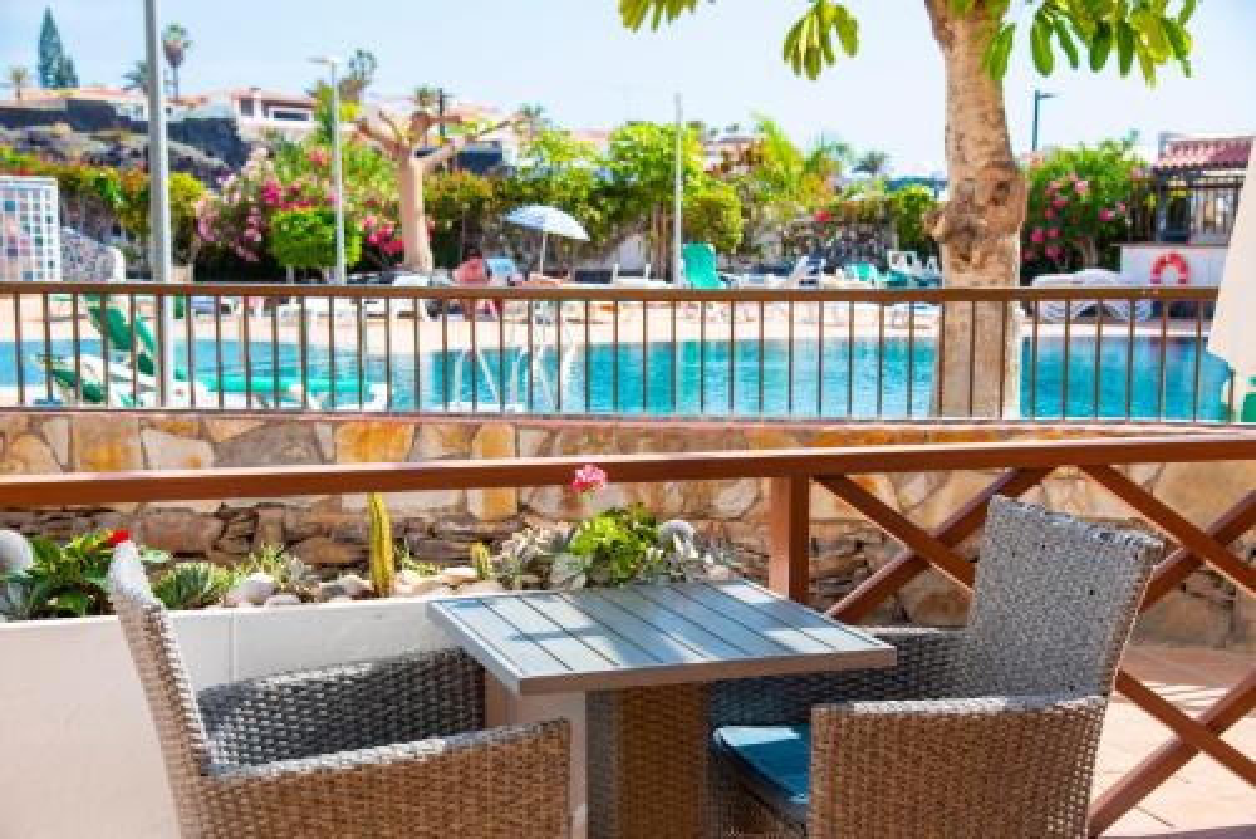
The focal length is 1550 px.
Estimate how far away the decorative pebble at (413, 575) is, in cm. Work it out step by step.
Endpoints: (395, 574), (427, 578)
Physical size ≈ 10.9 cm
Size in the image = √((427 - 395)² + (578 - 574)²) = 32 px
Depth = focal length × physical size / size in the image = 1550 × 10.9 / 32 = 528.0 cm
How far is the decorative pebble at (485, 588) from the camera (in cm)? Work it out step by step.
Endpoints: (456, 592), (506, 591)
Physical size ≈ 15.1 cm
Size in the image = √((506 - 456)² + (592 - 591)²) = 50 px
Depth = focal length × physical size / size in the image = 1550 × 15.1 / 50 = 468.1 cm
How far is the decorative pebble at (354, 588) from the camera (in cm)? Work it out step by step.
Endpoints: (337, 585), (373, 585)
Physical size ≈ 11.5 cm
Size in the image = 373 - 337 = 36 px
Depth = focal length × physical size / size in the image = 1550 × 11.5 / 36 = 495.1 cm
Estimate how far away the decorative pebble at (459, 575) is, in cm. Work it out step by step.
Endpoints: (439, 578), (479, 573)
Physical size ≈ 12.9 cm
Size in the image = √((479 - 439)² + (578 - 573)²) = 40 px
Depth = focal length × physical size / size in the image = 1550 × 12.9 / 40 = 499.9 cm
